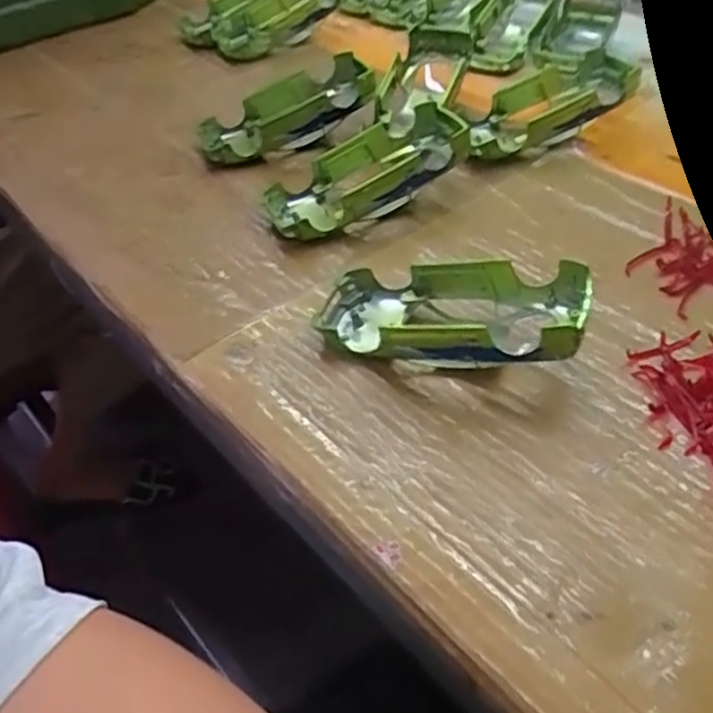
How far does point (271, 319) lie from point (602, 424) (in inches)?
6.91

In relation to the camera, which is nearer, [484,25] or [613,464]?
[613,464]

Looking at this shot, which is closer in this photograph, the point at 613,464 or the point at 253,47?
the point at 613,464

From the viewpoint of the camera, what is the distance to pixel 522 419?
33.0cm

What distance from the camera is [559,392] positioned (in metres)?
0.34

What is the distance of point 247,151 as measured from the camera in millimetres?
501

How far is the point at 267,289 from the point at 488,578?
212 mm

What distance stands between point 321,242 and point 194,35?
366 millimetres

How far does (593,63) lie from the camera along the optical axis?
51.7cm

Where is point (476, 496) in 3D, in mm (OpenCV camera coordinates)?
(50, 58, 292)

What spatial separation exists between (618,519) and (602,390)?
0.07 m

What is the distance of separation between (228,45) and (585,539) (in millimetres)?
563

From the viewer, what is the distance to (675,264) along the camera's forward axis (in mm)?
400

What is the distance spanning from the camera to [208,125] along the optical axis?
1.716 feet

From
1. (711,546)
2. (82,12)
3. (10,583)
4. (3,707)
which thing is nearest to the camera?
(3,707)

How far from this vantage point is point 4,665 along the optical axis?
0.736ft

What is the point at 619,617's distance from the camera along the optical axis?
0.836ft

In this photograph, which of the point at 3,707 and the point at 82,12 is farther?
the point at 82,12

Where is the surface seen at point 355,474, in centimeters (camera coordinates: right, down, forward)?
(-0.1, 5.0, 30.3)

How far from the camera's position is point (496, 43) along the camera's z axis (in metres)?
0.64

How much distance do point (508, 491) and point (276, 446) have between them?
0.10m

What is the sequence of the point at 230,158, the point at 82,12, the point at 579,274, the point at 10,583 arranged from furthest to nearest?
the point at 82,12, the point at 230,158, the point at 579,274, the point at 10,583

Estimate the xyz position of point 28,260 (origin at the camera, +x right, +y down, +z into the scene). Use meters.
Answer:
(-0.364, -0.107, 0.784)
